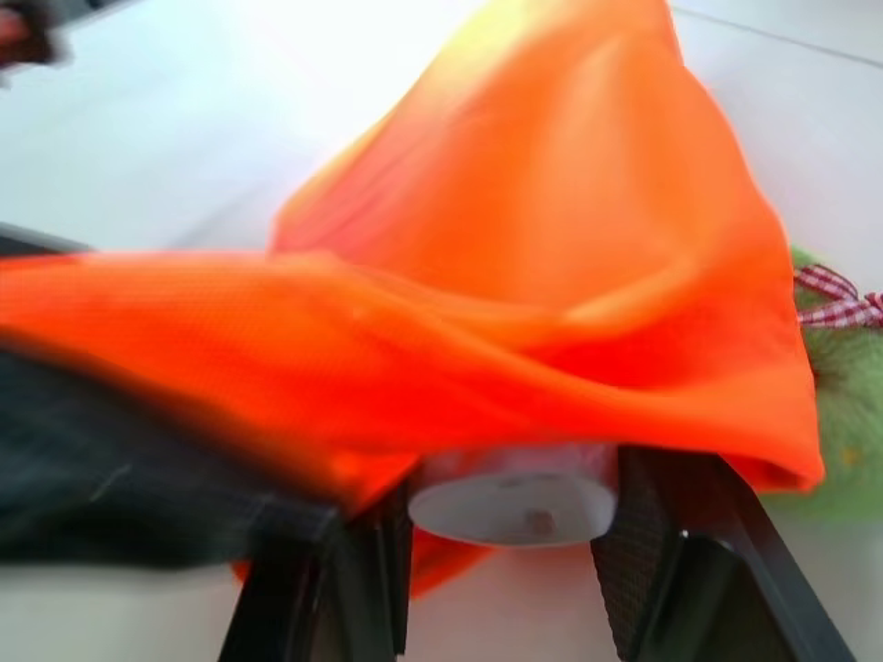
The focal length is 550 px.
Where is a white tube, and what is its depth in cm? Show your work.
Location: (515, 504)
Opposite edges: (410, 502), (615, 493)
Apparent span = √((615 - 410)² + (502 - 493)²) = 205 px
Actual span ≈ 2.6 cm
Distance from the camera = focal length · actual span / apparent span = 550 · 2.6 / 205 = 7.0 cm
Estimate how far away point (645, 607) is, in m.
0.064
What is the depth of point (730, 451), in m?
0.065
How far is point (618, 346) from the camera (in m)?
0.069
